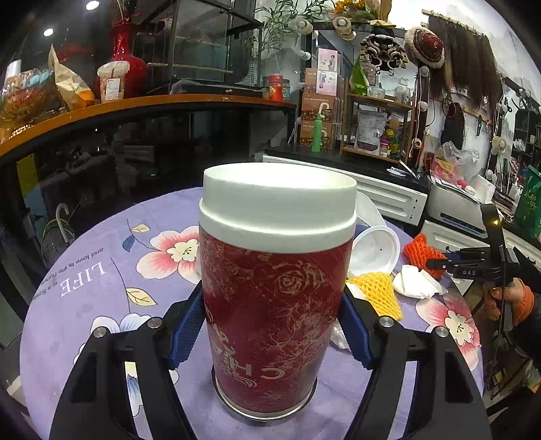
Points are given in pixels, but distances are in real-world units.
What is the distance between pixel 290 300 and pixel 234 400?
10.5 cm

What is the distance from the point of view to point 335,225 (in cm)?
6.8

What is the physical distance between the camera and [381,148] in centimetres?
89.8

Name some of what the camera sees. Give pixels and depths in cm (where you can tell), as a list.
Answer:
- wooden counter [135, 105]: 37.5 cm
- net [419, 252]
- red canister [270, 304]: 7.0 cm
- purple floral tablecloth [101, 304]: 19.8 cm

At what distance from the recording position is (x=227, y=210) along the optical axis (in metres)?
0.066

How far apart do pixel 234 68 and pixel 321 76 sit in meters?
0.598

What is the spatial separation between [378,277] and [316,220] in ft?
0.773

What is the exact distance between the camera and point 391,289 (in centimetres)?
23.6

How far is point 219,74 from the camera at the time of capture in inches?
28.68

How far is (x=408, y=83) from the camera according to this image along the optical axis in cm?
72.5

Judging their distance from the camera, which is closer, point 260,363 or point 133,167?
point 260,363

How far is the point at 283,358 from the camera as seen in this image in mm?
80

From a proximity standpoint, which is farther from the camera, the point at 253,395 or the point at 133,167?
the point at 133,167

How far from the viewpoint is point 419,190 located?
2.234ft

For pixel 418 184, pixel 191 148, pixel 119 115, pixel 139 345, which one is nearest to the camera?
pixel 139 345

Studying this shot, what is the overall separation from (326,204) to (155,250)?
13.04 inches

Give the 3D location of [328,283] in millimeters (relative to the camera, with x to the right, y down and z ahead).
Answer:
(21, 21, 74)

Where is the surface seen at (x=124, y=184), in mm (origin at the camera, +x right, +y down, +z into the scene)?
(-1596, -464, 1812)
